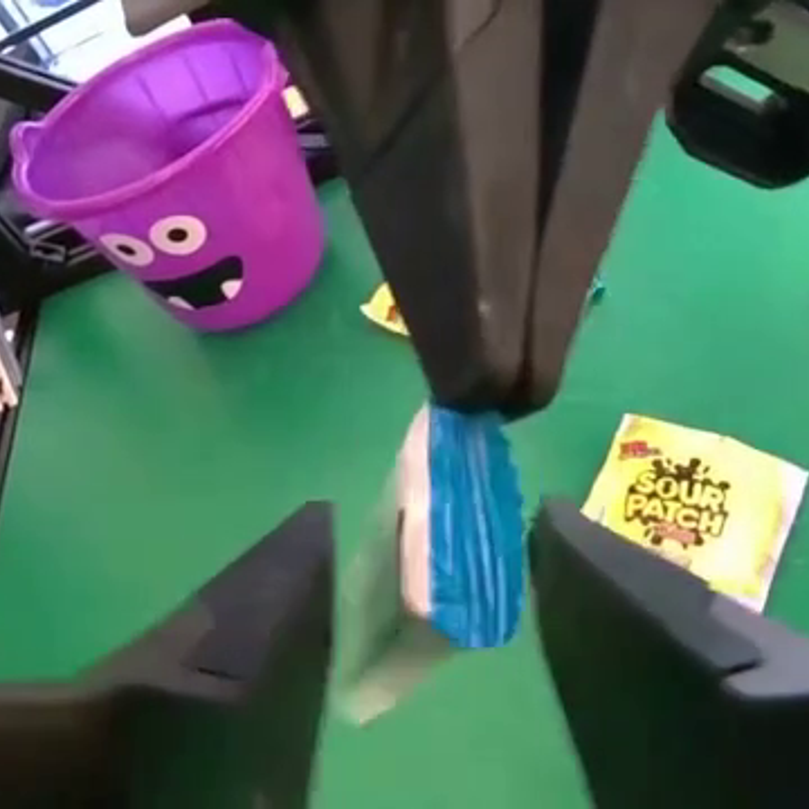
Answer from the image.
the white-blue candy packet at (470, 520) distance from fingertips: 2.4 cm
